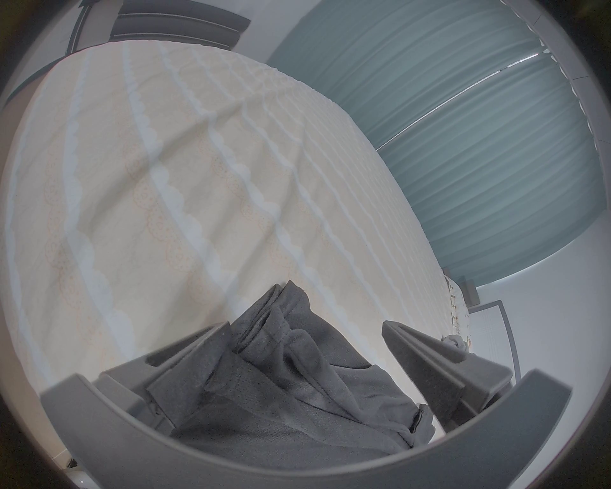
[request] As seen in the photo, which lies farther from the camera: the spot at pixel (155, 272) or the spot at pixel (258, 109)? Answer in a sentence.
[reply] The farther one is the spot at pixel (258, 109).
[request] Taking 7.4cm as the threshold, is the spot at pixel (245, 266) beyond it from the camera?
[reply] Yep.
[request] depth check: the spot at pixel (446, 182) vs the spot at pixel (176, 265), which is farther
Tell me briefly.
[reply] The spot at pixel (446, 182).
